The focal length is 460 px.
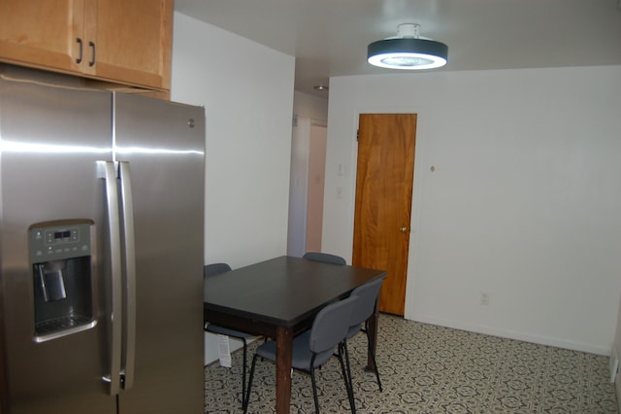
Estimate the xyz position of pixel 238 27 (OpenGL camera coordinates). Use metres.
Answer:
(-0.51, 1.26, -3.26)

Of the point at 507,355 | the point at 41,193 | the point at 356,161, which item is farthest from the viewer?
the point at 356,161

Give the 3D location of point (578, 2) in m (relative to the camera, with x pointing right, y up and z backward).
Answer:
(1.41, 1.07, -2.42)

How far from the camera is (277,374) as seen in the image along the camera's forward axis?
2373 millimetres

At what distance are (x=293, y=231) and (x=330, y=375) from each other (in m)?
3.16

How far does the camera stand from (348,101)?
16.0ft

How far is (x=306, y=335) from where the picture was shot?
2.93m

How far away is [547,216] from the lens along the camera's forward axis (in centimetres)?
413

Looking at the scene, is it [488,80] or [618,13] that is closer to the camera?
[618,13]

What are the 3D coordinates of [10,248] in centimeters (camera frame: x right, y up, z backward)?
(-94, -13, -145)

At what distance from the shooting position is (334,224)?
16.5ft

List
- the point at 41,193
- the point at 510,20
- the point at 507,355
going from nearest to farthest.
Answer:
the point at 41,193, the point at 510,20, the point at 507,355

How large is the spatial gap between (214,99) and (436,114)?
2251mm

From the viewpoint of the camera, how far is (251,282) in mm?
2967

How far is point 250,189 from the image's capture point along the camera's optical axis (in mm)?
3766

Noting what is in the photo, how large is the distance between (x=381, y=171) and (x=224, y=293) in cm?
260

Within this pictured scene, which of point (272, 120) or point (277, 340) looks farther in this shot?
point (272, 120)

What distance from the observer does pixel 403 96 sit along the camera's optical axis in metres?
4.61

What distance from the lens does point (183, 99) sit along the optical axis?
3045mm

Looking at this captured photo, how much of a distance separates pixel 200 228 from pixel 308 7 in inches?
58.3

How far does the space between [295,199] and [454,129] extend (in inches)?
101

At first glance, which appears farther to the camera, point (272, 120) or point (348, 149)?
point (348, 149)

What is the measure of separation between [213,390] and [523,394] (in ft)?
7.10
